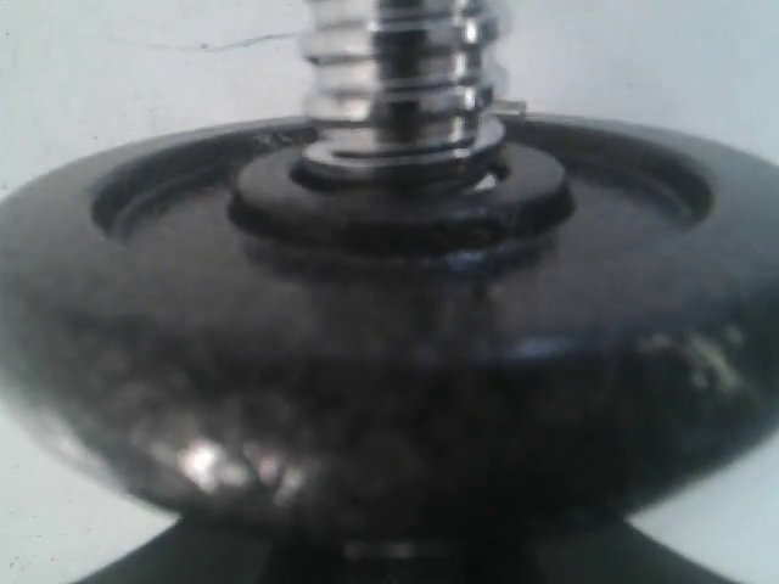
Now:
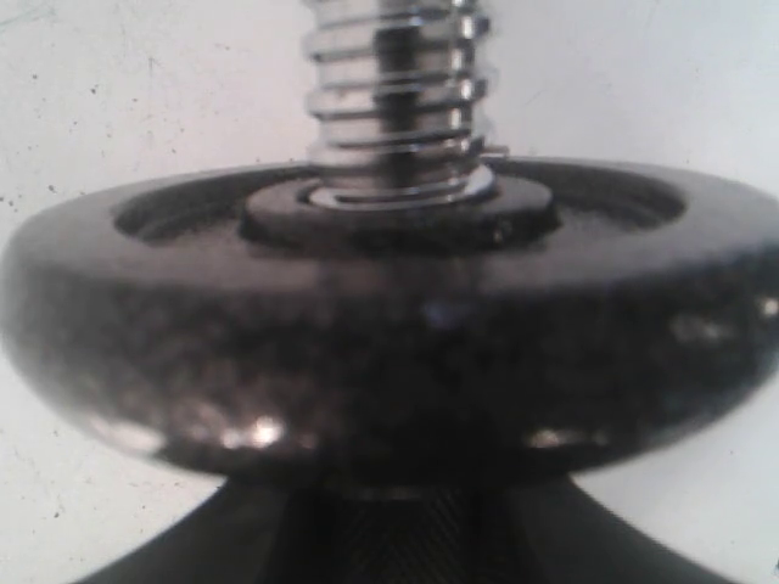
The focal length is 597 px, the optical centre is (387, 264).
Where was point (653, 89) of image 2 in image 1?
out of view
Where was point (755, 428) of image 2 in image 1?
out of view
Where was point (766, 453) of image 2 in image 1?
out of view
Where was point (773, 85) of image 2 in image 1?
out of view
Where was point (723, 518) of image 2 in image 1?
out of view
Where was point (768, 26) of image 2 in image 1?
out of view
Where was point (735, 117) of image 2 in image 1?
out of view
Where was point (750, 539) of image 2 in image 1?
out of view
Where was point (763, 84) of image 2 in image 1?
out of view
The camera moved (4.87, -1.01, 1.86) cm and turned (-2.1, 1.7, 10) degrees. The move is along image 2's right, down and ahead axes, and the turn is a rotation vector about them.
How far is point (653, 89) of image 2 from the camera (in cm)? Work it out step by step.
In image 1: out of view, so can't triangulate
Estimated depth ≈ 16.0 cm
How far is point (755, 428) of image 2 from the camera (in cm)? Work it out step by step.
In image 1: out of view, so can't triangulate
Estimated depth ≈ 19.7 cm
